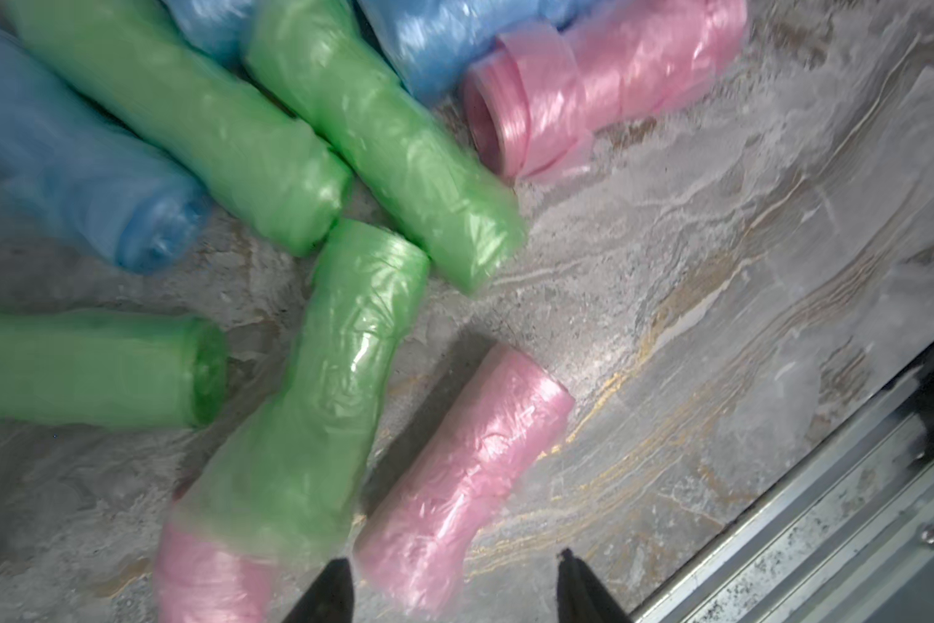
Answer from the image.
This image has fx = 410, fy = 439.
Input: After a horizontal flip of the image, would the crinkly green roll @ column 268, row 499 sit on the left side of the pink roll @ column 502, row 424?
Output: No.
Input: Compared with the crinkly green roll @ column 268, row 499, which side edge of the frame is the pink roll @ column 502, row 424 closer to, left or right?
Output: Right.
